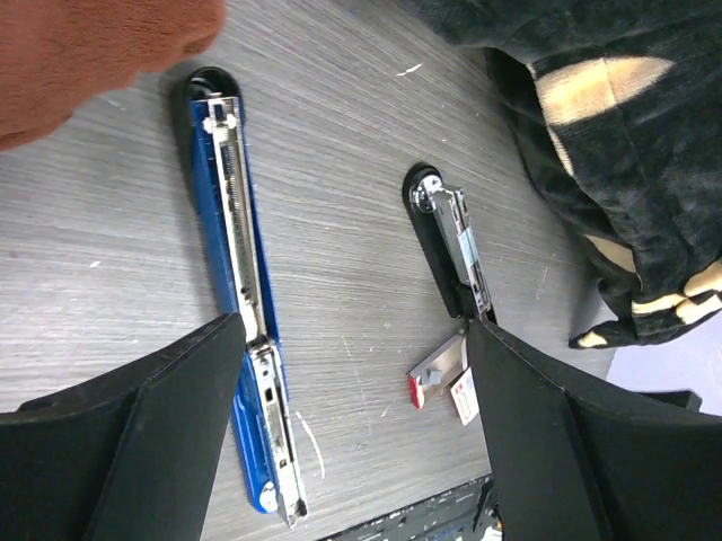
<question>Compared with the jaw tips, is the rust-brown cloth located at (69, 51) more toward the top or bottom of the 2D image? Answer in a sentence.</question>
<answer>The rust-brown cloth located at (69, 51) is closer to the top edge than the jaw tips.</answer>
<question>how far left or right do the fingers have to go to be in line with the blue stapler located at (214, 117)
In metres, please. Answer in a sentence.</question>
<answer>The side-to-side move that centers the gripper on the blue stapler located at (214, 117) is 0.064 m left.</answer>
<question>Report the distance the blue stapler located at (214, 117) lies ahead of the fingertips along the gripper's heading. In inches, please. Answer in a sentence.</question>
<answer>Measured along the approach axis, the fingertips are short of the blue stapler located at (214, 117) by 3.8 in.</answer>
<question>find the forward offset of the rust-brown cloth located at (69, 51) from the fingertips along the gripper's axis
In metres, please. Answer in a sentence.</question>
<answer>In the gripper's forward direction, the gap from the tips to the rust-brown cloth located at (69, 51) measures 0.031 m.</answer>
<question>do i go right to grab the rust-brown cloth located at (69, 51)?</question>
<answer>no</answer>
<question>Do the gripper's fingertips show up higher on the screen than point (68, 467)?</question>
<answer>Yes.</answer>
